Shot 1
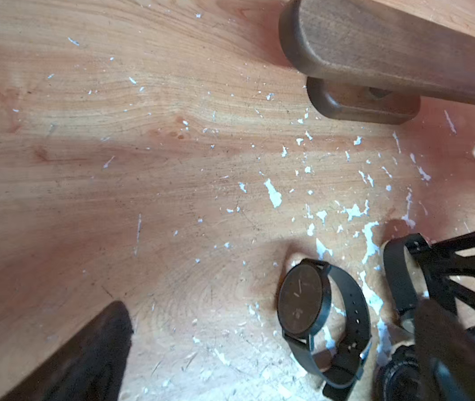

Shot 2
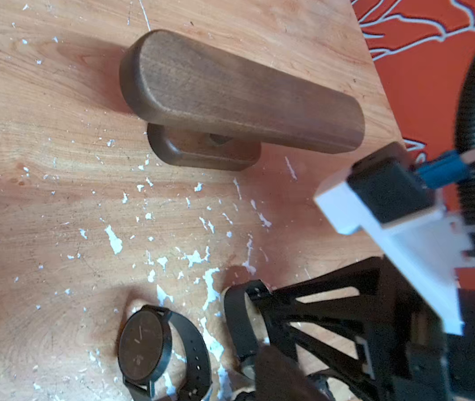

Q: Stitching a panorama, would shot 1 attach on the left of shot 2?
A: yes
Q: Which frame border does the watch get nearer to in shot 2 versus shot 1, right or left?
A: left
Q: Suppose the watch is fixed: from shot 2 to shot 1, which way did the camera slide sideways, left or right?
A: left
